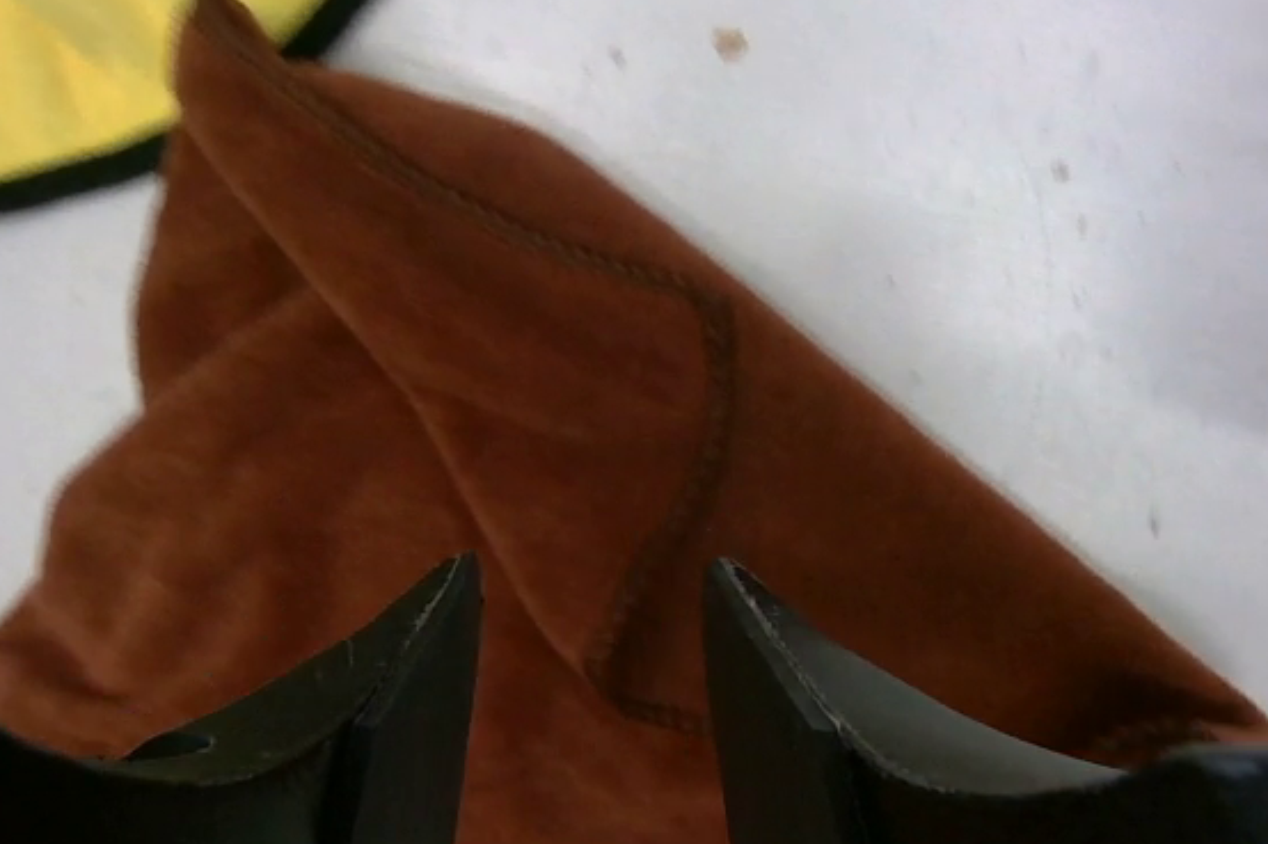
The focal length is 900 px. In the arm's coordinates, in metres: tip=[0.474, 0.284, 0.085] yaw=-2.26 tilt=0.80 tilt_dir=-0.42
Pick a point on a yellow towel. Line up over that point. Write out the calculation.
Yellow towel: at (8, 28)
Where the gripper would land: (661, 521)
Error right in the image ≈ -0.169 m
Error up in the image ≈ 0.122 m
Image right, in the arm's axes = (cos(yaw), sin(yaw)) = (cos(-2.26), sin(-2.26)) = (-0.636, -0.772)
Image up, in the arm's axes = (-sin(yaw), cos(yaw)) = (0.772, -0.636)
Move = error right × image right + error up × image up = -0.169 × (-0.636, -0.772) + 0.122 × (0.772, -0.636) = (0.202, 0.053) m
Target = tip + move = (0.474, 0.284) + (0.202, 0.053) = (0.676, 0.337) m
Length of the move = √(0.202² + 0.053²) = 0.209 m
Lined up to begin with (within 0.02 m)? 0.209 ≥ 0.02, so no
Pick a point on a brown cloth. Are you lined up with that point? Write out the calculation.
Brown cloth: at (424, 344)
Where the gripper would land: (661, 521)
Error right in the image ≈ -0.052 m
Error up in the image ≈ 0.040 m
Image right, in the arm's axes = (cos(yaw), sin(yaw)) = (cos(-2.26), sin(-2.26)) = (-0.636, -0.772)
Image up, in the arm's axes = (-sin(yaw), cos(yaw)) = (0.772, -0.636)
Move = error right × image right + error up × image up = -0.052 × (-0.636, -0.772) + 0.040 × (0.772, -0.636) = (0.064, 0.015) m
Target = tip + move = (0.474, 0.284) + (0.064, 0.015) = (0.538, 0.299) m
Length of the move = √(0.064² + 0.015²) = 0.066 m
Lined up (within 0.02 m)? 0.066 ≥ 0.02, so no
